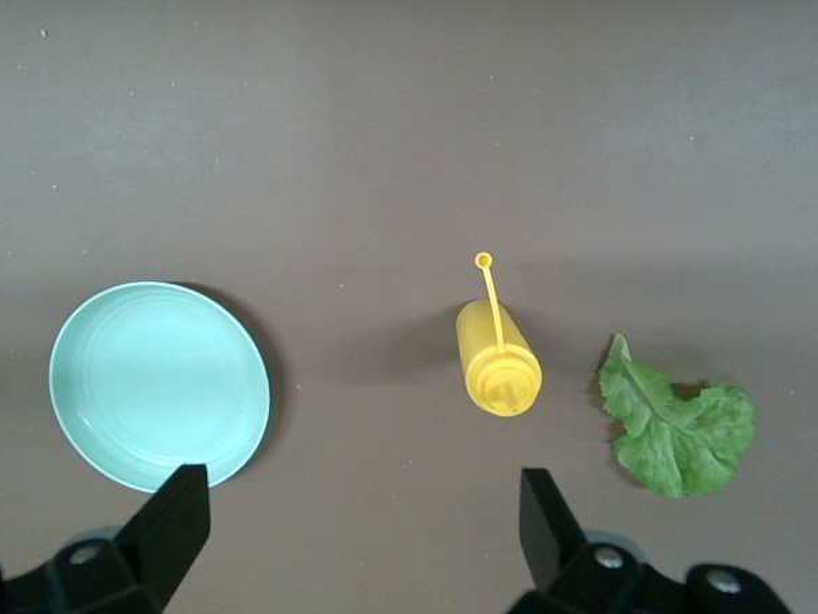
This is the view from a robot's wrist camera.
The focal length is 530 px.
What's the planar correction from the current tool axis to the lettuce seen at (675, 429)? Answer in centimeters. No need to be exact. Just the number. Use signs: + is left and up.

(-26, -10)

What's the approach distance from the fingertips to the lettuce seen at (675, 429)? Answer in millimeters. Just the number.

293

